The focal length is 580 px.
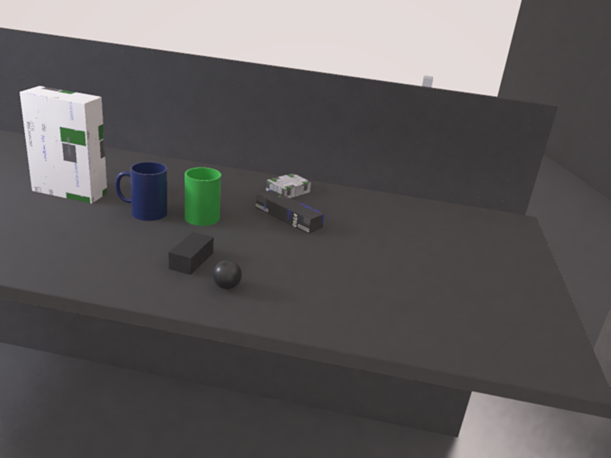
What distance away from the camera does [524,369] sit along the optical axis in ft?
3.069

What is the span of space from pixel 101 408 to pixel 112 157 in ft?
3.127

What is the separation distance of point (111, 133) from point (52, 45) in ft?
0.984

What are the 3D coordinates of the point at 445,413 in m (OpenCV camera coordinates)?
(0.493, 0.648, 2.025)

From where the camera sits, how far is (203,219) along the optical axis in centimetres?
126.5

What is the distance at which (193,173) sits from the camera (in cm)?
128.4

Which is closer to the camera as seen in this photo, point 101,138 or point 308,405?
point 101,138

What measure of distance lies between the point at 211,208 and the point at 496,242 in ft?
2.164

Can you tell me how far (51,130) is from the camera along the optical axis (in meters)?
1.257

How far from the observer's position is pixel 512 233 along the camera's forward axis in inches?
54.93

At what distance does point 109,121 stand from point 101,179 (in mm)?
506

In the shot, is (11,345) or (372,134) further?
(11,345)

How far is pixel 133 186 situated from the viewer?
1241mm

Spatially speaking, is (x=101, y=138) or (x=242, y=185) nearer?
(x=101, y=138)

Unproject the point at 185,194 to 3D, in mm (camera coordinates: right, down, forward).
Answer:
(-261, -76, 1257)

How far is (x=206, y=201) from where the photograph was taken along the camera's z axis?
1.247m

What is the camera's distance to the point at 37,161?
1303 millimetres
